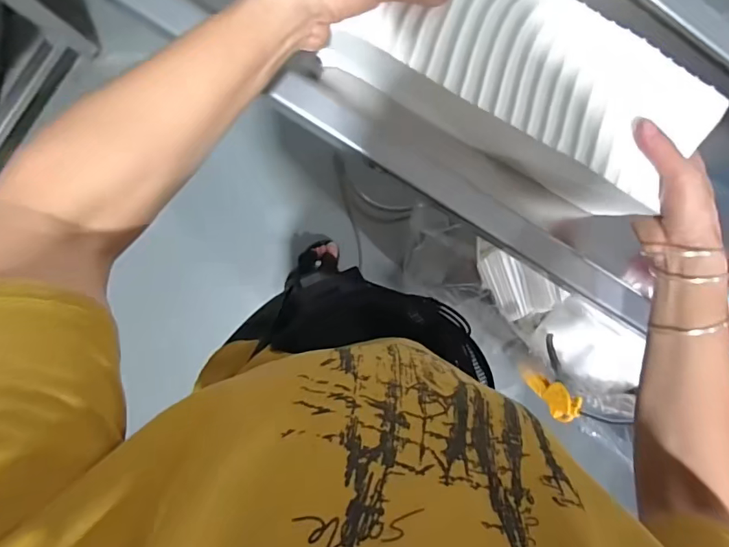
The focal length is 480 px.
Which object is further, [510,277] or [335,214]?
[335,214]

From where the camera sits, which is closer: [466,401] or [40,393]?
[40,393]

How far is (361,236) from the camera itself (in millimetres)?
1371

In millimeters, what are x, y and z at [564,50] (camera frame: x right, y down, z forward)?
(161, -179, 378)

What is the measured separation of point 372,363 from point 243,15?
0.235m

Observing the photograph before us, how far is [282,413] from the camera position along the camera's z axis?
0.774 ft

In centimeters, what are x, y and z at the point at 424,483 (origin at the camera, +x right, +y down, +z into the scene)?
(3.0, 10.4, 23.8)

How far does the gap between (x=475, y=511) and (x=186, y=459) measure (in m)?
0.138

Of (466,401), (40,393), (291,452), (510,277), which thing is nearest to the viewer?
(40,393)

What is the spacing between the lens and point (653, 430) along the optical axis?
0.385 m

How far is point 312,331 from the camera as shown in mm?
467

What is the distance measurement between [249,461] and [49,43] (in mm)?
1301

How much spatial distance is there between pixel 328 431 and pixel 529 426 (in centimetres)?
13.2

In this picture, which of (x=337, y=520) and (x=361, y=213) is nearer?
(x=337, y=520)

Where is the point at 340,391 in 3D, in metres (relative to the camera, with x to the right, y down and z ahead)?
(-0.012, 0.063, 0.260)

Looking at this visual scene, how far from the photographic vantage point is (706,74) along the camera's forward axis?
50.9cm

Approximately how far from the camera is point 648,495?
383 mm

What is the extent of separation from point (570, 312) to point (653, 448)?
19.00 inches

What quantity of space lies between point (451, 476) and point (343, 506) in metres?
0.068

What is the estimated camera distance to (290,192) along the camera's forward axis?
4.479 feet

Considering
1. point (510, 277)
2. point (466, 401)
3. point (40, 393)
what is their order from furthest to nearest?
1. point (510, 277)
2. point (466, 401)
3. point (40, 393)

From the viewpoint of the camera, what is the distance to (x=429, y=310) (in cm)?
50.1

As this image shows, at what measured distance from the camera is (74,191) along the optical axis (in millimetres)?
268
